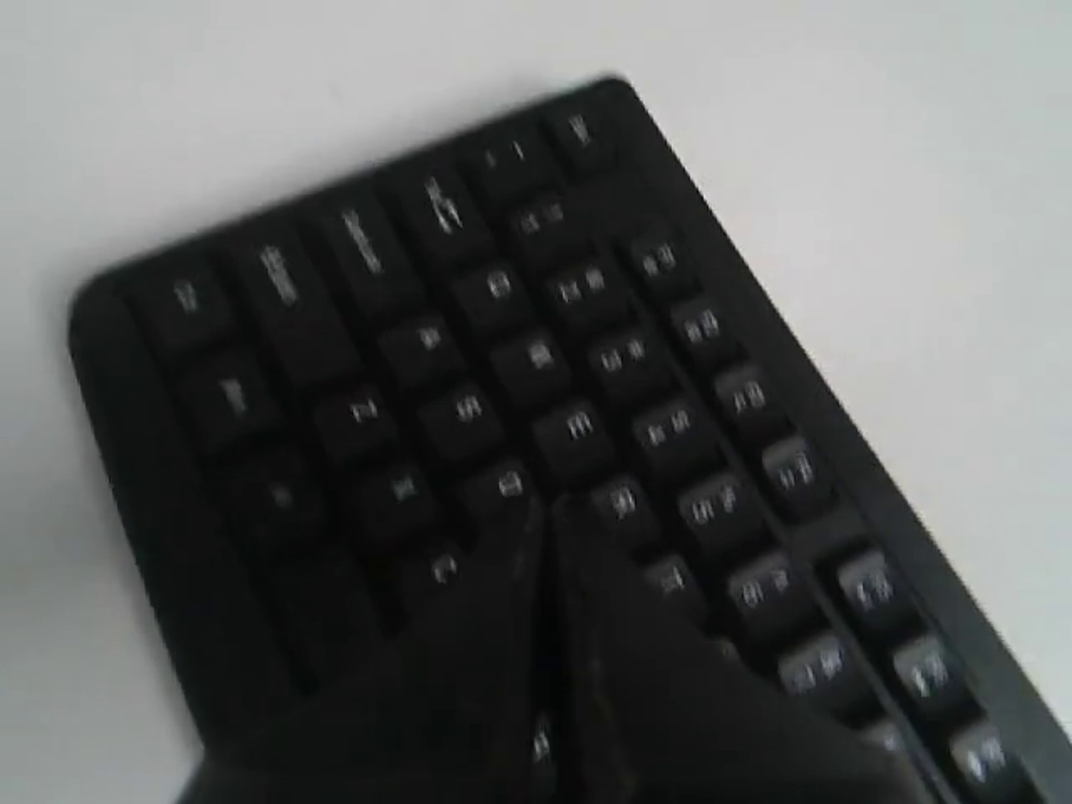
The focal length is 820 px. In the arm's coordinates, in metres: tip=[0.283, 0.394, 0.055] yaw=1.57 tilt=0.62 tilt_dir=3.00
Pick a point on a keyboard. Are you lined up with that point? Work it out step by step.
Keyboard: pixel (515, 310)
Spot straight below the gripper: (516, 595)
Gap right in the image ≈ -0.001 m
Gap up in the image ≈ 0.060 m
Image right, in the arm's axes = (cos(yaw), sin(yaw)) = (cos(1.57), sin(1.57)) = (0.001, 1.000)
Image up, in the arm's axes = (-sin(yaw), cos(yaw)) = (-1.000, 0.001)
Move = gap right × image right + gap up × image up = -0.001 × (0.001, 1.000) + 0.060 × (-1.000, 0.001) = (-0.060, -0.001) m
Goal = tip + move = (0.283, 0.394) + (-0.060, -0.001) = (0.223, 0.393) m
Length of the move = √((-0.060)² + (-0.001)²) = 0.060 m
Lined up (within 0.02 m)? 0.060 ≥ 0.02, so no
